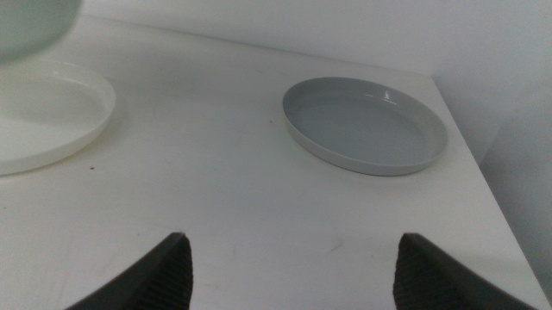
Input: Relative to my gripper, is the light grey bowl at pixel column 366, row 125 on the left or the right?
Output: right
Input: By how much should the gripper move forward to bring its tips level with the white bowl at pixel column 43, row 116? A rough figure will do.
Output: 10 inches
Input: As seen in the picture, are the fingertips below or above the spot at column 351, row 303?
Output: above
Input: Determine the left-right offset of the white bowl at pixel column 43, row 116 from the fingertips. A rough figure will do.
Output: left 9 inches
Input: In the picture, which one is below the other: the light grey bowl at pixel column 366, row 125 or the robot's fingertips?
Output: the robot's fingertips
